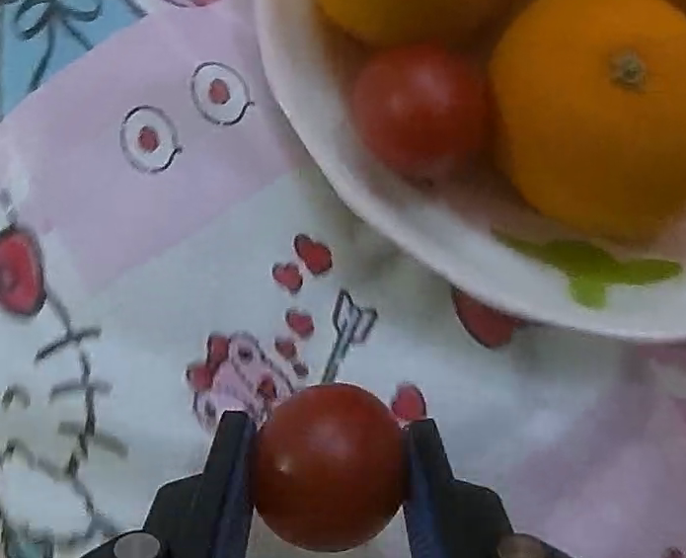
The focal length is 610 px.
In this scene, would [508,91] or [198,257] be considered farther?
[198,257]

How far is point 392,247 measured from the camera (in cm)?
15.2

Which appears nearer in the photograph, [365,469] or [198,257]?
[365,469]

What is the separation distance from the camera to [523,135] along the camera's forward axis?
12.6cm

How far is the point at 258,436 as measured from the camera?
0.108 metres

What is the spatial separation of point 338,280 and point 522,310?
1.87 inches

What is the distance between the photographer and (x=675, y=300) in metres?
0.132

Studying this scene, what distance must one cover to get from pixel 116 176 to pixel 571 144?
0.112 m

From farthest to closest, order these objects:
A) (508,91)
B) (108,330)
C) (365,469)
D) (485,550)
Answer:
(108,330), (508,91), (365,469), (485,550)

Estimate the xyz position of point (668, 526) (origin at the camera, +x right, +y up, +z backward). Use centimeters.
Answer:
(9.0, -6.8, -14.1)

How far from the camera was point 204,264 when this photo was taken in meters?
0.151

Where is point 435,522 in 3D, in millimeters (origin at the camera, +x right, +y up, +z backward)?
(14, -37, -86)

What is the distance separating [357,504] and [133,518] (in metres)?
0.064

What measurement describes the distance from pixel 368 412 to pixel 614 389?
7.7cm

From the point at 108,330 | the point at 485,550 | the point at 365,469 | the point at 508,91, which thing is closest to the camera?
the point at 485,550

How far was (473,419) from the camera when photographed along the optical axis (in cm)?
14.7

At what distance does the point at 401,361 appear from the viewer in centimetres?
15.0

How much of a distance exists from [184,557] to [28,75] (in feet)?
0.464

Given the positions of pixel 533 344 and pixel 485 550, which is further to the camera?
pixel 533 344

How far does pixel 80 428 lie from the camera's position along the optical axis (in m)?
0.137

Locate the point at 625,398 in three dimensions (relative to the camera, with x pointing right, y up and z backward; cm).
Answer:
(7.5, -3.1, -14.6)

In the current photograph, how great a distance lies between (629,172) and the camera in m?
0.115

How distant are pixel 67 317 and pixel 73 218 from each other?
0.086ft
